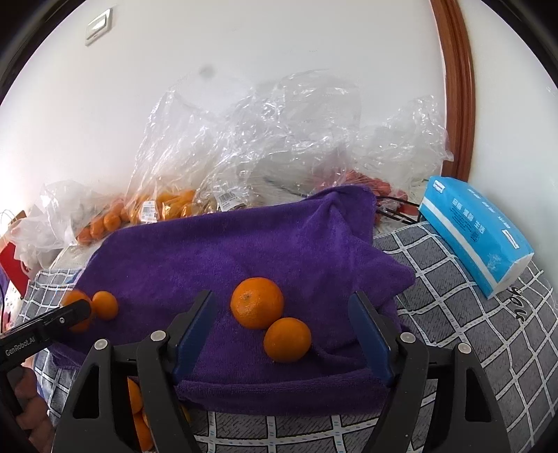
Operator: What is the true 3D distance from the spot at (281, 378) to the spot at (224, 138)? Roughly is fine.
Robot: About 31 centimetres, straight-line.
Operator: distance the spot at (457, 235) and the spot at (254, 269)
Roughly is fine.
Robot: It's about 23 centimetres.
Operator: Along the viewing direction, how far away is the spot at (224, 138)? Roughly is fine.
Robot: Its depth is about 29 centimetres.
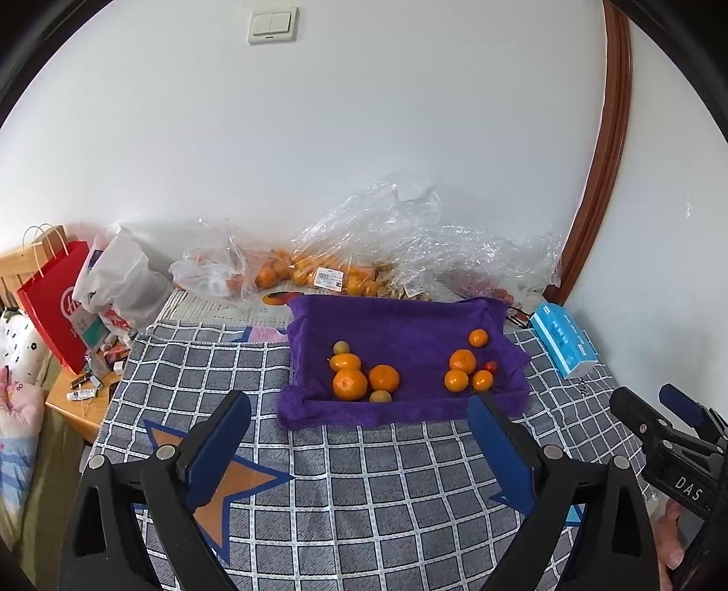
Operator: What is the true 3D distance from the spot at (396, 494) to the spot at (454, 419)? Roughly is fine.
Robot: About 13 centimetres, straight-line.
Operator: distance the spot at (293, 307) and the spot at (400, 262)
Roughly is fine.
Robot: It's about 22 centimetres.
Operator: Along the viewing direction, how far away is the spot at (344, 142)? Roughly is fine.
Robot: Its depth is about 46 centimetres.
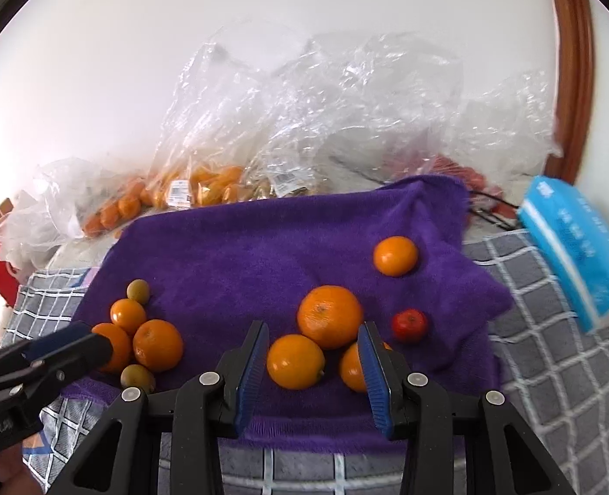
Operator: What is the true 3D distance from the spot at (280, 412) to the spot at (225, 249)? Roughly is fine.
Robot: About 17 centimetres, straight-line.
Operator: distance the spot at (292, 224) and the spot at (413, 261)
Roughly is fine.
Robot: It's about 12 centimetres.
Operator: Along the viewing direction, how far away is the spot at (292, 224)? Roughly is fine.
Robot: Its depth is about 27 centimetres.
